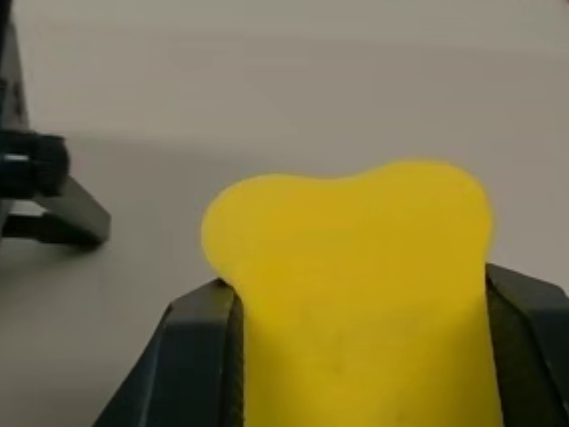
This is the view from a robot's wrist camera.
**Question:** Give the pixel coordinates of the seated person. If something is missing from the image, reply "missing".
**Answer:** missing

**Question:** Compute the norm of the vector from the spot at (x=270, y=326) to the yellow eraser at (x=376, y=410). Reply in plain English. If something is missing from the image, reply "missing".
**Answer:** Estimated: 1.6 centimeters.

